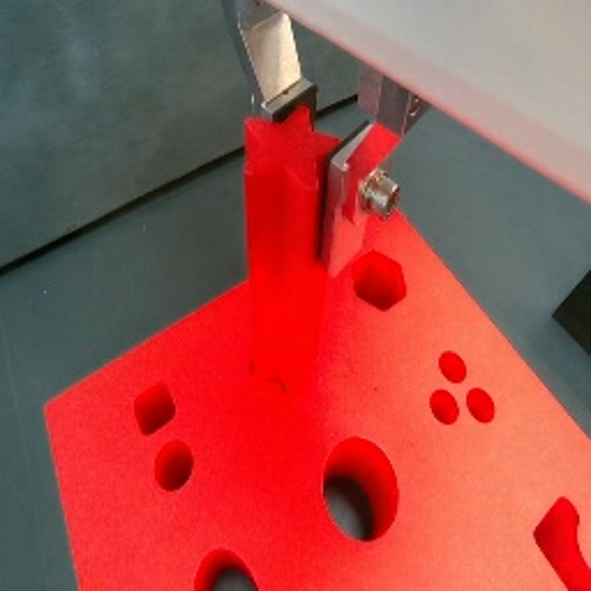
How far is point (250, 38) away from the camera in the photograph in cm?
12.0

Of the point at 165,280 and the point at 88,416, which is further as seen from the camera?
the point at 165,280

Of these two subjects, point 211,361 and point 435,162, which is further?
point 435,162

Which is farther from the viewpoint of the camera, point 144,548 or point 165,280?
point 165,280

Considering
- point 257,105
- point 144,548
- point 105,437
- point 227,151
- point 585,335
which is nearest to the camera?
point 257,105

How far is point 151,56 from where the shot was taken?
0.30 metres

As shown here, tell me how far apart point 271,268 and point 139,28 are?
24.6cm

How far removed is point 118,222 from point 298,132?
23.0 centimetres

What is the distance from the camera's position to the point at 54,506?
8.02 inches

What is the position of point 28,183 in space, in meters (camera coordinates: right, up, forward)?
(-0.197, 0.065, 0.272)

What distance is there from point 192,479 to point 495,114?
6.22 inches

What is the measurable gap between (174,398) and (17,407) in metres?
0.12

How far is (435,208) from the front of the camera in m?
0.33

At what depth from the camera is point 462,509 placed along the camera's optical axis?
6.54 inches

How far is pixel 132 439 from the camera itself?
0.570ft

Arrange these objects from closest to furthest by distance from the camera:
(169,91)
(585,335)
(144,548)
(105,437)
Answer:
(144,548)
(105,437)
(585,335)
(169,91)

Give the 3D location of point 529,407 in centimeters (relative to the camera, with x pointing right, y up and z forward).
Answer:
(12.8, -4.4, 19.0)

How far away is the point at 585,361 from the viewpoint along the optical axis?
0.864 feet

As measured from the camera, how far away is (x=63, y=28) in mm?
270

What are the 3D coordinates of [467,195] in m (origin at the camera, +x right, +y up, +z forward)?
(0.169, 0.073, 0.340)

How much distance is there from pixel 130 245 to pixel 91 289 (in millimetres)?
40

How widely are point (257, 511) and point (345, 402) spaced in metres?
0.06

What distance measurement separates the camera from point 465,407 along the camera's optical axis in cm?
18.9
